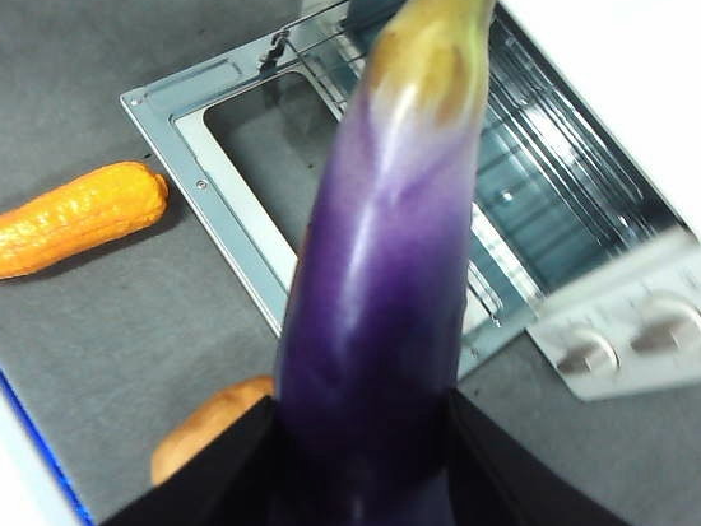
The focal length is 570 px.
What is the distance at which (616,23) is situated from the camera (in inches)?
11.52

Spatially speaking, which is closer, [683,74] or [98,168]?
[683,74]

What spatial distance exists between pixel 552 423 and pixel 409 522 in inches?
14.64

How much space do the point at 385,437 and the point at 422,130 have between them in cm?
5.2

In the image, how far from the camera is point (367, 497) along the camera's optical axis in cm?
9.7

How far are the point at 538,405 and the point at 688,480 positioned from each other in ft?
0.44

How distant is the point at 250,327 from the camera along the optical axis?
410mm

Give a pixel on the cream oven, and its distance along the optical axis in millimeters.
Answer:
(653, 264), 295 millimeters

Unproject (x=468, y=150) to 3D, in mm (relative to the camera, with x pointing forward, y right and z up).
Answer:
(100, 20, 19)

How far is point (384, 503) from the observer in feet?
0.32

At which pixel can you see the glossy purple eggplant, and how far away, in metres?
[379, 291], 0.095 metres

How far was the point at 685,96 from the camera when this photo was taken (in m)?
0.28

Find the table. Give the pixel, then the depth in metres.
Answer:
(55,60), 0.446 metres

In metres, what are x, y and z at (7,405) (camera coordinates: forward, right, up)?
(0.361, -0.214, -0.089)

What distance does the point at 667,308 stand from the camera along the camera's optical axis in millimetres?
299

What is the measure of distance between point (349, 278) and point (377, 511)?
40 millimetres

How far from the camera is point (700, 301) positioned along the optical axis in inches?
11.06

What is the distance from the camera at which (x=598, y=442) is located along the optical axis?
0.44 metres

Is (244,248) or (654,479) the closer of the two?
(244,248)

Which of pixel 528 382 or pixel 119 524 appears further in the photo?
pixel 528 382
